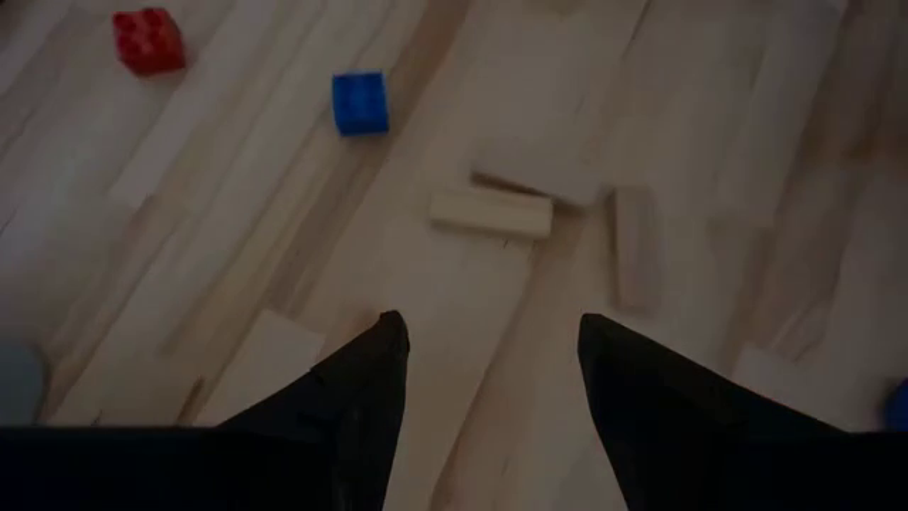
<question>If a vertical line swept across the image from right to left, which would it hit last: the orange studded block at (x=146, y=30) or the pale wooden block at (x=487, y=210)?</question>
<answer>The orange studded block.</answer>
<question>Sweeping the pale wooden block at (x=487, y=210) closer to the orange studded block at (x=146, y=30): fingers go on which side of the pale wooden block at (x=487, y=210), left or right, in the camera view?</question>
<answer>Right.</answer>
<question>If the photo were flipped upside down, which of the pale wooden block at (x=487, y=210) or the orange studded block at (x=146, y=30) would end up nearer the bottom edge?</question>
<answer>The orange studded block.</answer>
